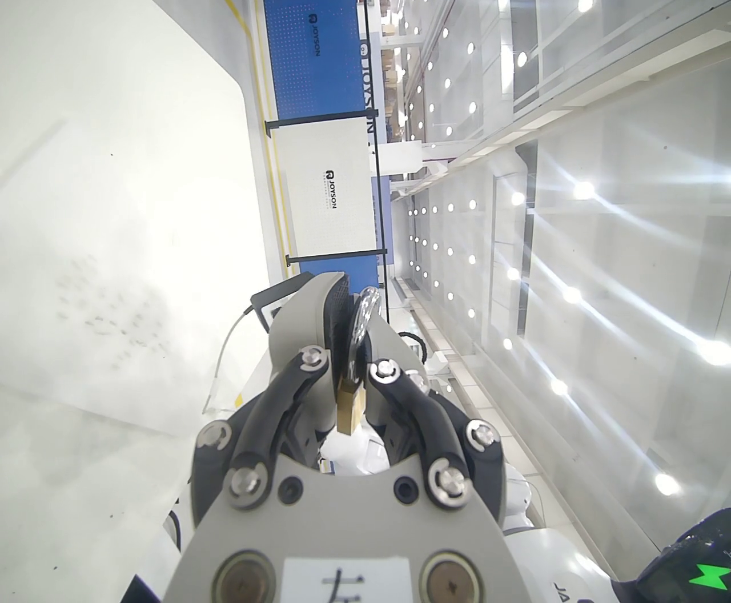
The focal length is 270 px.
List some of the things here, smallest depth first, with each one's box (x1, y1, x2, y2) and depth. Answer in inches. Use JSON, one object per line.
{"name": "blue partition panel", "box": [264, 0, 366, 119], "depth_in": 94.2}
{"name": "white partition panel", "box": [273, 118, 376, 256], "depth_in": 109.2}
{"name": "blue partition panel", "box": [299, 256, 379, 294], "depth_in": 122.7}

